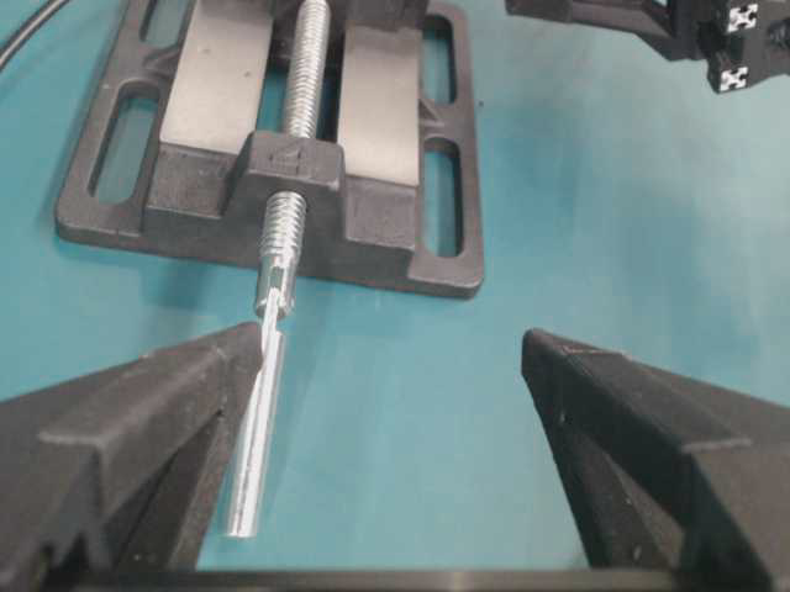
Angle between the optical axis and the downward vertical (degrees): 38
